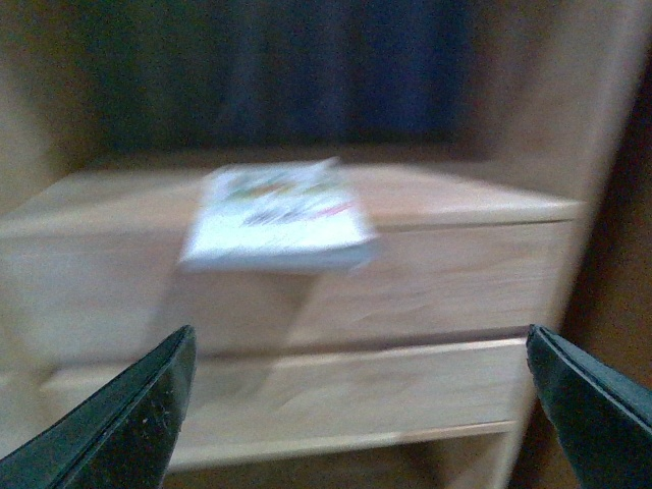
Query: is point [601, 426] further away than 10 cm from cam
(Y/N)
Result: N
